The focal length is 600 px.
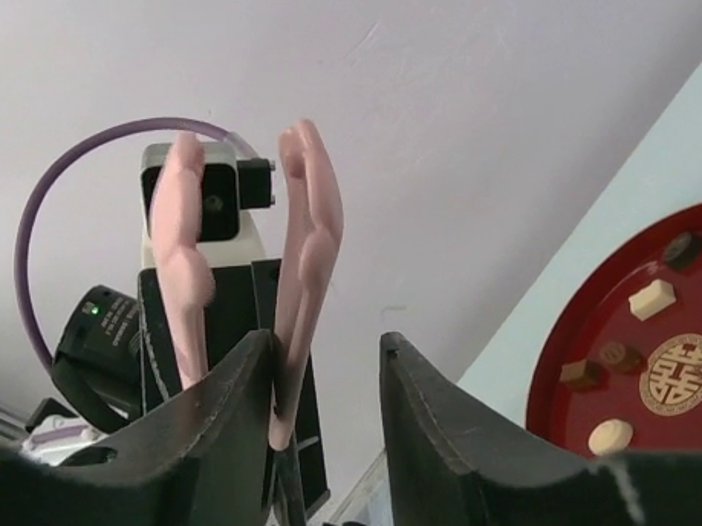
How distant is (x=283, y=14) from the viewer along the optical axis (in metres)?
0.680

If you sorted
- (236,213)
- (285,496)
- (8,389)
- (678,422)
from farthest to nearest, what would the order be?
(8,389), (678,422), (236,213), (285,496)

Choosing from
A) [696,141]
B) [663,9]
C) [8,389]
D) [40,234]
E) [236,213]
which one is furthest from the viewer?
[8,389]

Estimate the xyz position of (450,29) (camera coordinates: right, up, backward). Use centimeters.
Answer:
(11.4, 26.8, -69.3)

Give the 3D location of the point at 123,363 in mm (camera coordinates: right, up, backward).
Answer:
(-120, -53, -309)

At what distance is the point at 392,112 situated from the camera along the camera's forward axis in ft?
2.370

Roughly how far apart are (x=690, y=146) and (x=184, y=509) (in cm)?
67.9

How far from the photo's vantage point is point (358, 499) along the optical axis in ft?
2.864

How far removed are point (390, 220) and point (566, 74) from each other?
0.271 meters

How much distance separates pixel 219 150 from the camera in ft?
0.882

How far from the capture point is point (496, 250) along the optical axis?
2.578ft

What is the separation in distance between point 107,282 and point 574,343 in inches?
22.53

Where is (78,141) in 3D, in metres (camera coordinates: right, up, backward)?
(-0.332, 0.148, -0.716)

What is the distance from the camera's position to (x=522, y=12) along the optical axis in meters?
0.690

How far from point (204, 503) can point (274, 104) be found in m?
0.687

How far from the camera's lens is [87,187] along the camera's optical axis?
2.397 feet

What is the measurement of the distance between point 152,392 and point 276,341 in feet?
0.376

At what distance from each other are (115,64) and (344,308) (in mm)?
412

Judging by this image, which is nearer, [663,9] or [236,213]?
[236,213]

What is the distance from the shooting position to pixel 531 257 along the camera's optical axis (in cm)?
79.0

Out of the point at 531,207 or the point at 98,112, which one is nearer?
the point at 98,112

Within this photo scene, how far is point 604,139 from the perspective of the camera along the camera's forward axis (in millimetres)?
742

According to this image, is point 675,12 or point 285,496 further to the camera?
point 675,12
